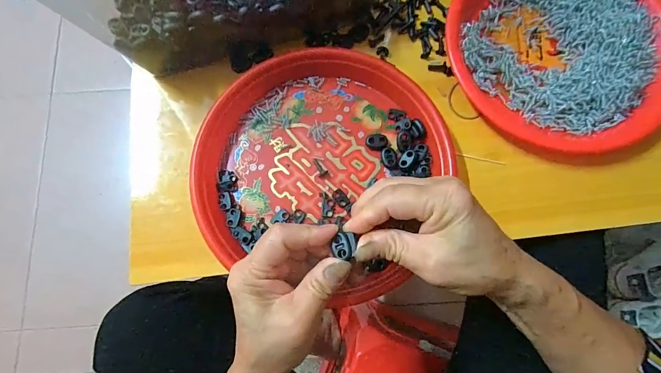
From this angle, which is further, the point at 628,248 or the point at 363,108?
the point at 628,248

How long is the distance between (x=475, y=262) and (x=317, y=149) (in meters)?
0.19

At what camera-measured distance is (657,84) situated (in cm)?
32.7

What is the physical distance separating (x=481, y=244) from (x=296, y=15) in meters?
0.28

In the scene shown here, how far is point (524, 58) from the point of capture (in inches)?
13.74

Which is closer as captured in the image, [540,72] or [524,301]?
[524,301]

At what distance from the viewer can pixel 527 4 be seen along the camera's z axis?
0.36 m

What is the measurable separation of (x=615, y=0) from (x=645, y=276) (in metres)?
0.61

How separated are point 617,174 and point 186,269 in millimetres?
427

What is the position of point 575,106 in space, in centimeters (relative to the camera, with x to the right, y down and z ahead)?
(23.7, -7.7, 32.2)

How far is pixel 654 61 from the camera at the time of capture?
330 mm

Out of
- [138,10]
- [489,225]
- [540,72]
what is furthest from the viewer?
[540,72]

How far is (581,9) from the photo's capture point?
341 mm

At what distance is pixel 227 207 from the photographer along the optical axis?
319 mm

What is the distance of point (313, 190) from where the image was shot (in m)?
0.32

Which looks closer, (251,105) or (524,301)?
(524,301)

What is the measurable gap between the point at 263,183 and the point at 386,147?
0.13 meters

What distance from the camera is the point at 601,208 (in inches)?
12.54

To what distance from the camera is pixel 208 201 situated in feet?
1.01

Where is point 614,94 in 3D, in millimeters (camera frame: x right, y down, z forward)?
(268, -87, 315)

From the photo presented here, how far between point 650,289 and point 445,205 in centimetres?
76.7

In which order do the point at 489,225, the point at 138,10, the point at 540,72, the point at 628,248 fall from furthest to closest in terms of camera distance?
the point at 628,248 → the point at 540,72 → the point at 138,10 → the point at 489,225

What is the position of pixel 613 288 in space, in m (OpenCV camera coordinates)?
(0.601, 0.217, 0.708)
